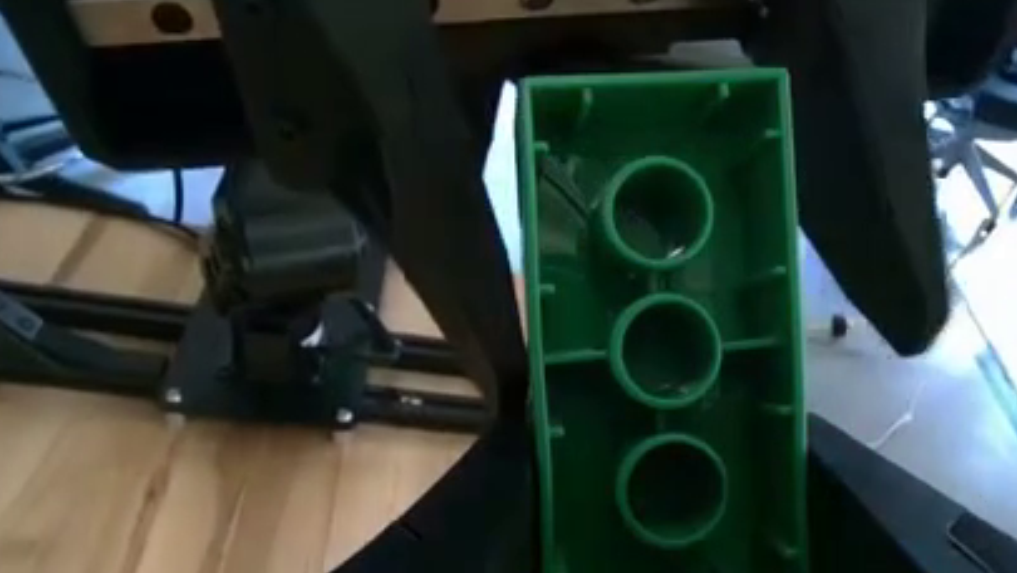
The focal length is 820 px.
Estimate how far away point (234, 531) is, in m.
0.484
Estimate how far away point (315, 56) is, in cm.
11.8
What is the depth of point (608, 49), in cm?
16.0
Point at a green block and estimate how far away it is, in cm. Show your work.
Position in the image: (664, 388)
Opposite edges: (533, 368), (799, 355)
Size in the image = √((799 − 533)² + (368 − 355)²) = 266 px
True size ≈ 3.2 cm
Distance = focal length × true size / size in the image = 820 × 3.2 / 266 = 9.9 cm
